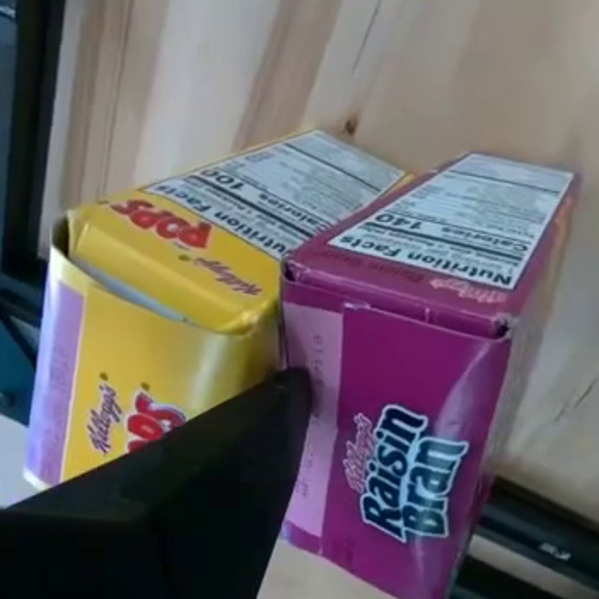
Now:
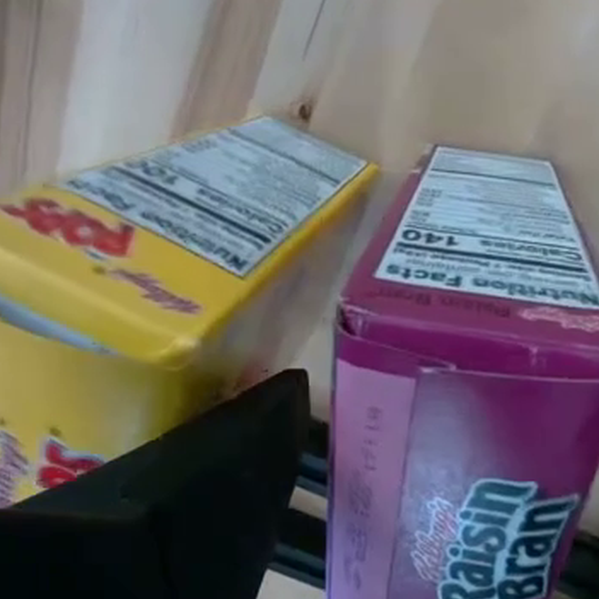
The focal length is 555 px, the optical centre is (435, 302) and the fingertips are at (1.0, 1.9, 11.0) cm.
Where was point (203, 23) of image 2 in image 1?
[264, 45]
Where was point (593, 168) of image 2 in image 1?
out of view
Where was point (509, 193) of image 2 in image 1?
[506, 195]
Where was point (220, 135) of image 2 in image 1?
[278, 147]
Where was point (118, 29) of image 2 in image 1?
[191, 54]
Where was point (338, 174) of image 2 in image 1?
[379, 183]
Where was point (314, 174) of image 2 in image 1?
[358, 183]
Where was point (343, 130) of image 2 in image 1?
[386, 142]
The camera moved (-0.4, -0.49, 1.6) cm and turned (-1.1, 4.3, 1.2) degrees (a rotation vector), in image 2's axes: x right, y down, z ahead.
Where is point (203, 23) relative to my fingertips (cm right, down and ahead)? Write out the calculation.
Match in image 1: (264, 45)
Lens distortion: small
Corrected for the turn = (264, 45) rotated by (1.1, -4.3, -1.2) degrees = (210, 29)
Parallax in x = 210 − 203 = 7 px, too small to triangulate
Estimated depth ≈ 17.4 cm
Right of the camera ≈ -7.3 cm
Down from the camera ≈ -8.9 cm
From the fingertips = (right, down, depth) − fingertips = (-7.3, -8.9, 17.4) − (1.0, 1.9, 11.0) = (-8.3, -10.8, 6.4) cm
Between the fingers? no
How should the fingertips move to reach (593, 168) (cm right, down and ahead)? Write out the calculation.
Match in image 1: out of view, so can't triangulate
Estimated depth ≈ 18.3 cm
Right of the camera = (x − centre x) × depth / focal length = (593 − 435) × 18.3 / 555 = 5.2 cm
Down from the camera = (y − centre y) × depth / focal length = (168 − 302) × 18.3 / 555 = -4.4 cm
From the fingertips = (right, down, depth) − fingertips = (5.2, -4.4, 18.3) − (1.0, 1.9, 11.0) = (4.2, -6.3, 7.3) cm
Between the fingers? no
